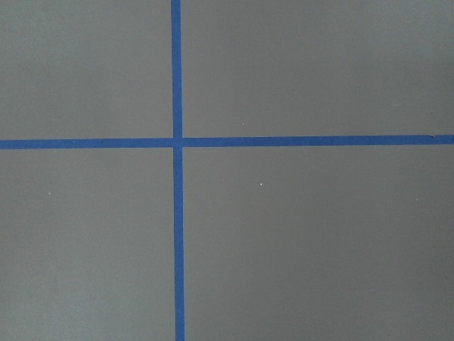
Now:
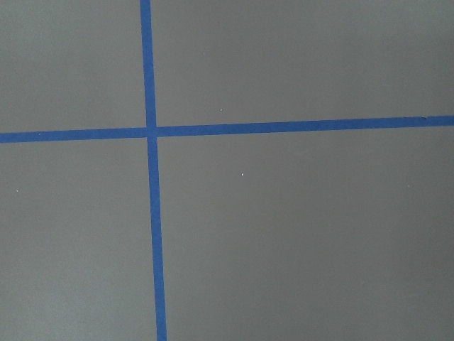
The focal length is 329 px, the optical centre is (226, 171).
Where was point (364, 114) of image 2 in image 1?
[375, 131]
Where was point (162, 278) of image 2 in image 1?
[182, 280]
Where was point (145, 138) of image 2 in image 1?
[172, 148]
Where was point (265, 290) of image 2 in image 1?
[279, 294]
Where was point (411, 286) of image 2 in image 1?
[417, 295]
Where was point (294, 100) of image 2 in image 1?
[311, 117]
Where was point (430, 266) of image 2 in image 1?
[436, 275]
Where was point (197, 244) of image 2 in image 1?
[216, 248]
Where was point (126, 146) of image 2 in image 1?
[153, 155]
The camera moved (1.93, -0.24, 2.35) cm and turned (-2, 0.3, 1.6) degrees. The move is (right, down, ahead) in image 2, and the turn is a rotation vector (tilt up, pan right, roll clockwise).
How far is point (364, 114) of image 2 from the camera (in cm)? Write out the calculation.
In image 1: (375, 131)
Lens distortion: small
With the camera's turn undone = (375, 131) rotated by (2, -0.3, -1.6) degrees = (372, 115)
Parallax in x = 372 − 364 = 8 px, too small to triangulate
Depth ≈ 32.2 cm
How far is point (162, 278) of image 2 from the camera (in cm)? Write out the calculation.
In image 1: (182, 280)
Lens distortion: small
With the camera's turn undone = (182, 280) rotated by (2, -0.3, -1.6) degrees = (184, 269)
Parallax in x = 184 − 162 = 22 px
Pixels from centre = 184 − 226 = -42 px
Depth = (focal length × move right − pixels from centre × move ahead) ÷ parallax = (329 × 1.93 − (-42) × 2.35) ÷ 22 = (634.97 − (-98.7)) ÷ 22 = 733.67 ÷ 22 = 33.3 cm
